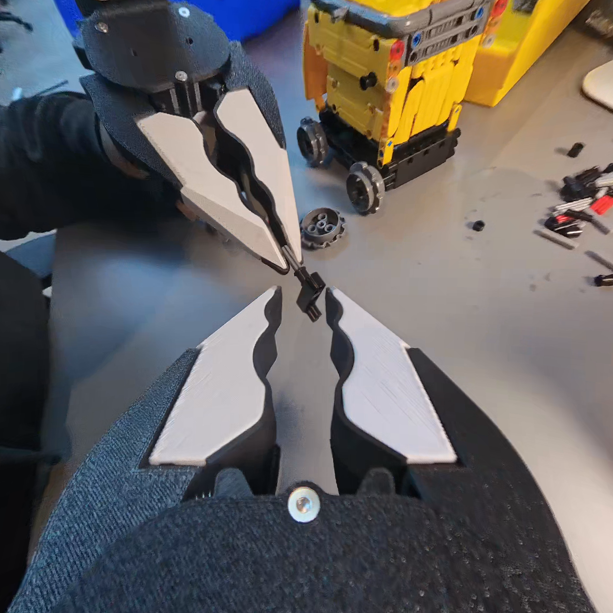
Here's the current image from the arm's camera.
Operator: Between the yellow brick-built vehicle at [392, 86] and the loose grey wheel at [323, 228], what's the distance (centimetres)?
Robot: 9.7 cm
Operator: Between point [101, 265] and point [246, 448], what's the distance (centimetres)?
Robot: 28.9 cm
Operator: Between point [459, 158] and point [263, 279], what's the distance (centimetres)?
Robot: 20.0 cm
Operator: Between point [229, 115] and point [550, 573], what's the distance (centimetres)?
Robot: 20.3 cm
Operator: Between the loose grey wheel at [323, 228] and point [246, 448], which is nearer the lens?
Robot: Point [246, 448]
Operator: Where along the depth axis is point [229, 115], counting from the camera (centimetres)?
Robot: 16.0 cm
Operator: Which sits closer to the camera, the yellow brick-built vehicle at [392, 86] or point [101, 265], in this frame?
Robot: The yellow brick-built vehicle at [392, 86]
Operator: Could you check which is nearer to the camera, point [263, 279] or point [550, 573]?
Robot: Point [550, 573]
